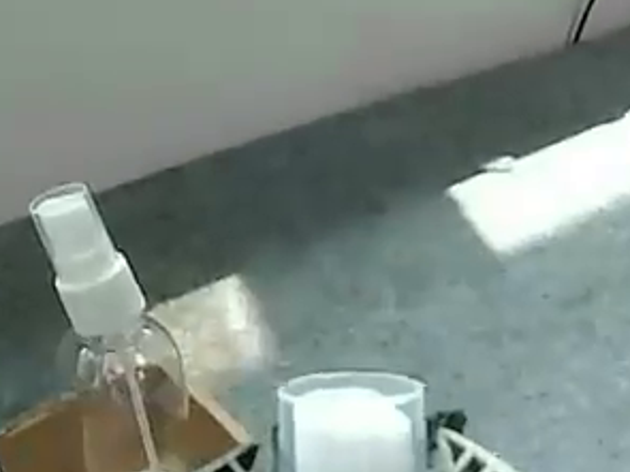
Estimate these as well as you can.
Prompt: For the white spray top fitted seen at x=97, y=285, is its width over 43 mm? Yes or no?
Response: No

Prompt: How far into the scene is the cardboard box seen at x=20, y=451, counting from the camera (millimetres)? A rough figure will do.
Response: Approximately 351 mm

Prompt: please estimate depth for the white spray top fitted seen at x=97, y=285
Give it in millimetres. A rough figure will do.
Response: Approximately 278 mm

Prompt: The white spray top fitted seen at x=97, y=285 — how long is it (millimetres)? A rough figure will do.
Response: Approximately 45 mm

